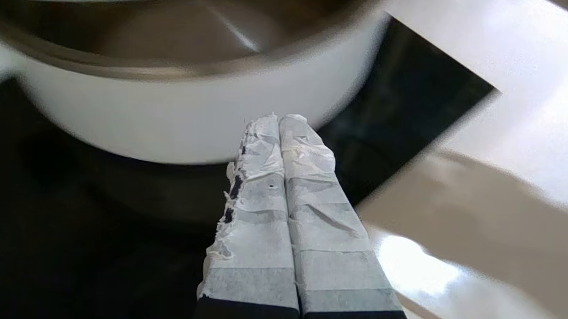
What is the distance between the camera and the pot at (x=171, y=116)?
approximately 25.0 centimetres
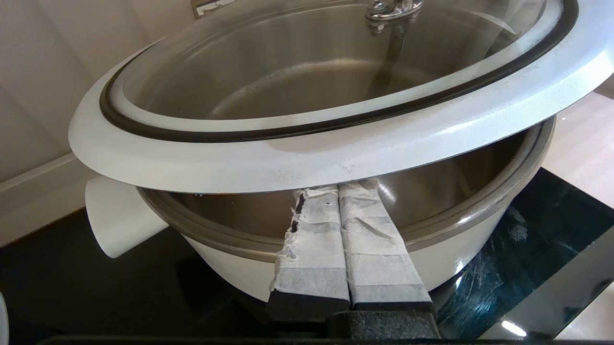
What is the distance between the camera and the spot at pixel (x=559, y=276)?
approximately 24.1 centimetres
